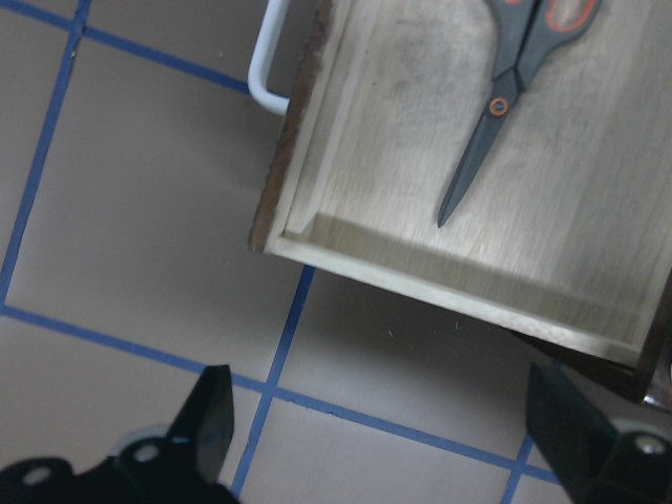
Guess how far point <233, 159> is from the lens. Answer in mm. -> That's 408 millimetres.
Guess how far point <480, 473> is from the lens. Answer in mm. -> That's 443 millimetres.
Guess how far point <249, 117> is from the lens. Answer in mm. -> That's 406 millimetres.
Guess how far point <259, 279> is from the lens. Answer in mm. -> That's 417 millimetres.
